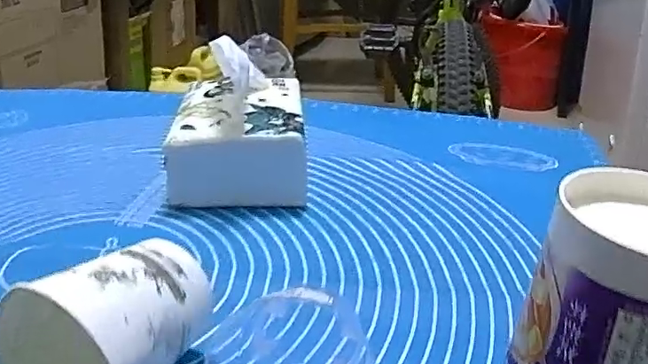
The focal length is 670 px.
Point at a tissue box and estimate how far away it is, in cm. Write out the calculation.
Pixel: (233, 148)
Opposite edges: (164, 142), (304, 142)
Size in pixels = 304 - 164 = 140 px
Real size ≈ 8.7 cm
Depth = focal length * real size / size in pixels = 670 * 8.7 / 140 = 41.6 cm
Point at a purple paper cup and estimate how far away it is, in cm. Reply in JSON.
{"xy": [637, 283], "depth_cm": 14.0}
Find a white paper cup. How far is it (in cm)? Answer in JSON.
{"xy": [90, 336], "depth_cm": 21.8}
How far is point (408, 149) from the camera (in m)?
0.518
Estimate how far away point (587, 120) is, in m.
1.740
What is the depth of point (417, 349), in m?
0.305
